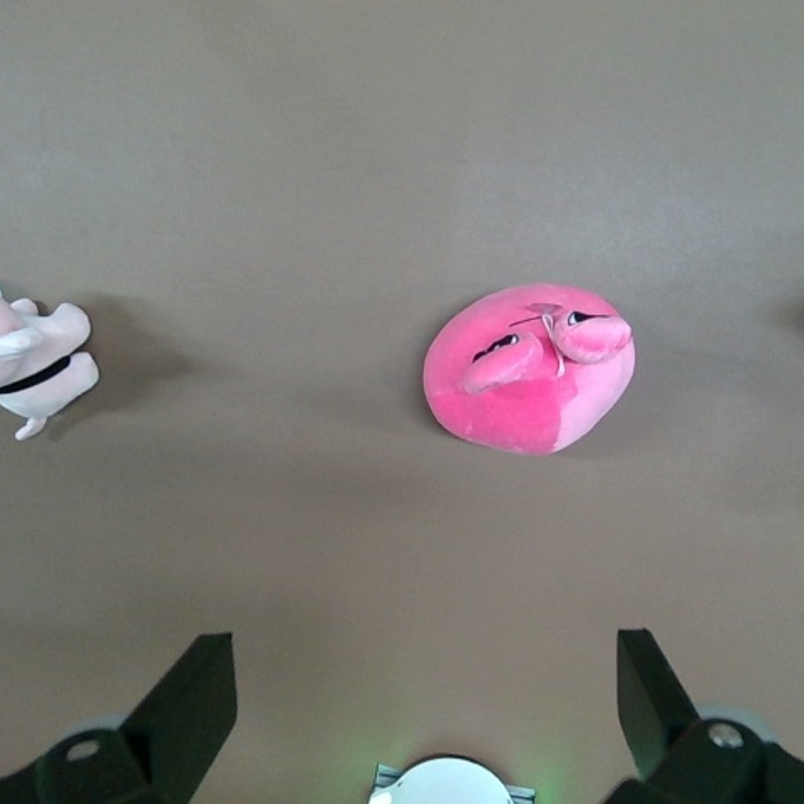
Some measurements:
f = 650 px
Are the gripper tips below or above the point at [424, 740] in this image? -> The gripper tips appear above the point at [424, 740] in the image.
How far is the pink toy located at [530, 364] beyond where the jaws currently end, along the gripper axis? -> 316 mm more.
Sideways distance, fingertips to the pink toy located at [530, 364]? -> From here, 58 mm to the right.
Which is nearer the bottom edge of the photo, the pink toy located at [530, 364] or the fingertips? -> The fingertips are closer to the bottom edge than the pink toy located at [530, 364].
